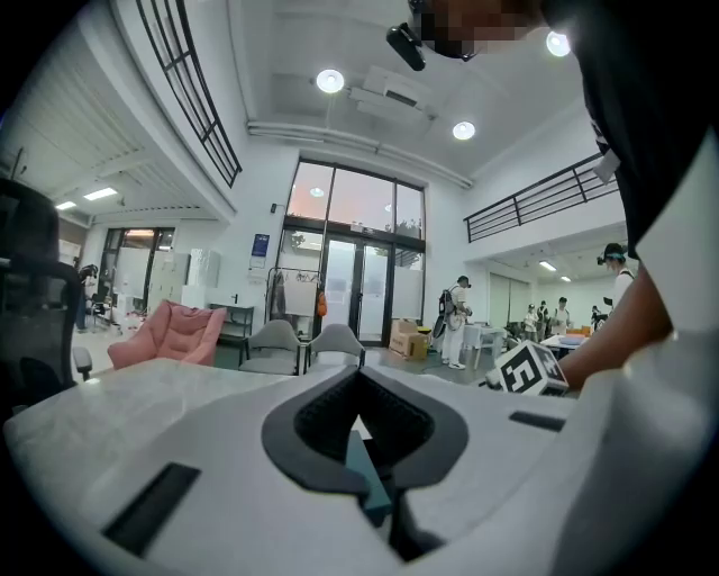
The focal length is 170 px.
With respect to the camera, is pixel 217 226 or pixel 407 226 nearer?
pixel 217 226

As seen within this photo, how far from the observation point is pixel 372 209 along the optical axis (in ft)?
13.056

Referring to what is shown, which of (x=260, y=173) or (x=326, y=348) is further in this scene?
(x=260, y=173)

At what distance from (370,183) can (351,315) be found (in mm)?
3372

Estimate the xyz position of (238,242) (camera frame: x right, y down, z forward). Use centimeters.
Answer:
(-233.2, -83.0, 288.0)

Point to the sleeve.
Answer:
[365, 471]

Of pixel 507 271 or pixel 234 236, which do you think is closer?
pixel 234 236

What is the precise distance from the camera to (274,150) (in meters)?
3.112

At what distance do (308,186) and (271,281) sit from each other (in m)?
2.382

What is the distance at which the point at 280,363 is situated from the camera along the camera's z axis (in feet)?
4.497

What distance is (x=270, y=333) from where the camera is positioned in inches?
56.74

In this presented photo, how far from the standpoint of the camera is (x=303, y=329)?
331.2 cm

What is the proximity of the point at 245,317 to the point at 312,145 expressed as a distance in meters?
4.154

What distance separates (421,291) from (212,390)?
172.40 inches

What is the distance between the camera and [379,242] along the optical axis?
3971mm

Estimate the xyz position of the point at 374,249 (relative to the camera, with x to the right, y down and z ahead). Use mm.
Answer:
(404, -840, 3933)

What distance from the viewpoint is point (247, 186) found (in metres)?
2.934

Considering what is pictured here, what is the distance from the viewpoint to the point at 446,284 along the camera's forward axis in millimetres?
4101
